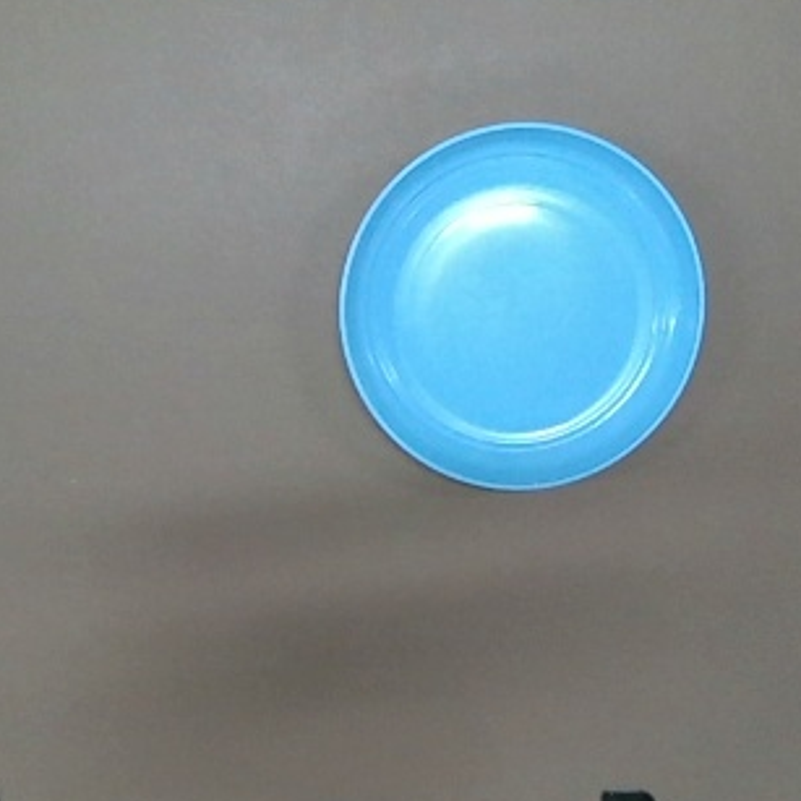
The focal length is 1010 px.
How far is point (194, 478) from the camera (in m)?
0.583
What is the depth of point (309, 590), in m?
0.594
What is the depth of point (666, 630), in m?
0.599
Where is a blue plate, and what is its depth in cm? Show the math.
Location: (525, 303)
Edge pixels: (521, 123), (521, 489)
Size in the image = 489 - 123 = 366 px
Real size ~ 19.8 cm
Depth = focal length * real size / size in the image = 1010 * 19.8 / 366 = 54.6 cm
